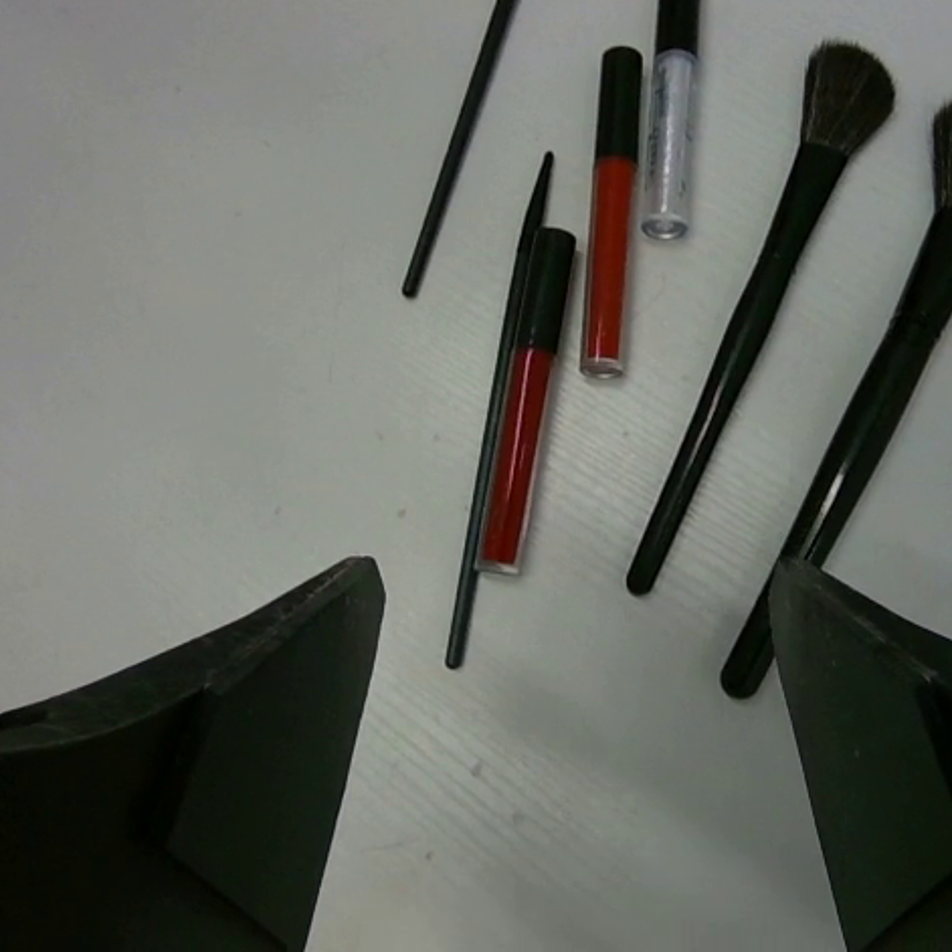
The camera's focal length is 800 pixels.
1. Find: distance between gripper tips and the black cap at pixel (621,63). Report lengths in mm. Answer in a sentence.
The separation between the fingertips and the black cap at pixel (621,63) measures 172 mm.
2. how far ahead of the gripper tips is the thin black pencil at pixel (445,174) along its axis
Report lengths in mm. Answer in a sentence.
The gripper's remaining advance to be level with the thin black pencil at pixel (445,174) is 153 mm.
3. For the dark red gloss tube at pixel (552,245), what's the left/right correction for the gripper? Report lengths in mm. Answer in a sentence.
Laterally, the dark red gloss tube at pixel (552,245) lies away from the gripper tips by 6 mm to the left.
4. Left or right of the gripper: the thin black pencil at pixel (445,174)? Answer in a sentence.
Horizontally, the thin black pencil at pixel (445,174) is offset from the gripper to the left.
5. Does the TCP fall short of the dark red gloss tube at pixel (552,245) after 50 mm along its heading?
yes
